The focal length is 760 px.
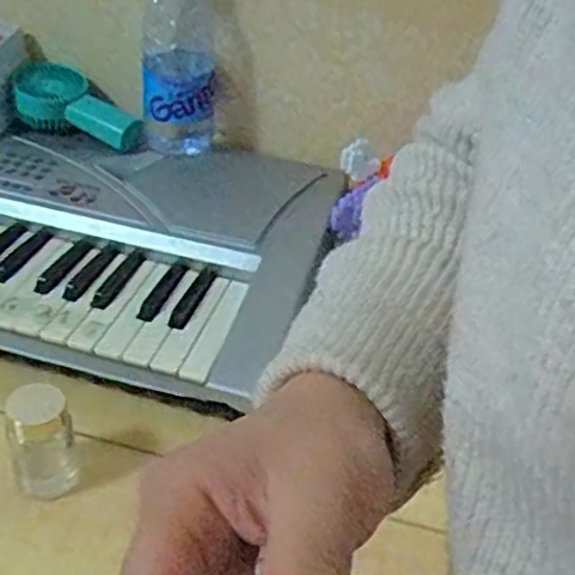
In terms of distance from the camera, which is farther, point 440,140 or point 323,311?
point 440,140

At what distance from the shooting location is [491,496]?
0.217 m

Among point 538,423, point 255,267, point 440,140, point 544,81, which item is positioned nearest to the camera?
point 538,423

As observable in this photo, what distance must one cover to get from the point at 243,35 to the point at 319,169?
154 millimetres

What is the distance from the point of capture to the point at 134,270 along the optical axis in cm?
66.0

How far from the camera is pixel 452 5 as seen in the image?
2.266 feet

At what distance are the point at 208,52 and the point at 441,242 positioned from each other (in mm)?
507

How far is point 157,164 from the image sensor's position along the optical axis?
0.758 meters

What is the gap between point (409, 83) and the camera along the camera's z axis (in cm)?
73.6

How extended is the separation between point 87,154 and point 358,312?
1.772ft

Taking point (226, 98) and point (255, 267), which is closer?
point (255, 267)

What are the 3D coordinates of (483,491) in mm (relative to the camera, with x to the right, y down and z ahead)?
(55, 57, 219)

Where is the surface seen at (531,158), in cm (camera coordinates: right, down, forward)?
(6.3, -3.4, 20.3)

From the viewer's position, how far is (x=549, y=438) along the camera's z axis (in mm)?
175

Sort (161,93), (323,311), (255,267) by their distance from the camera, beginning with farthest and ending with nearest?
(161,93)
(255,267)
(323,311)

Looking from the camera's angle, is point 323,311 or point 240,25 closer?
point 323,311

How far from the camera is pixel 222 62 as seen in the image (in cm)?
76.5

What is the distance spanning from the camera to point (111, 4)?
31.17 inches

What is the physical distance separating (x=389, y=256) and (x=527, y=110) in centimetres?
11.1

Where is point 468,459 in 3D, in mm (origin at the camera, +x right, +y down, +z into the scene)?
(51, 49, 221)

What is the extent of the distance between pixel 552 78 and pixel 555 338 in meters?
0.073

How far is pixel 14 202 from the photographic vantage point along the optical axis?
2.323 ft

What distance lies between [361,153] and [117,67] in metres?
0.325
